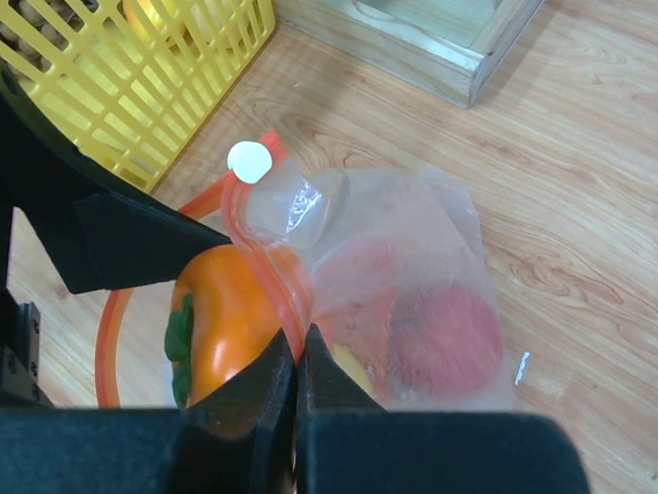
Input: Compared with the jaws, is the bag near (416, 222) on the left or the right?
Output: Right
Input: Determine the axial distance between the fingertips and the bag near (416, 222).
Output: 17.7 centimetres
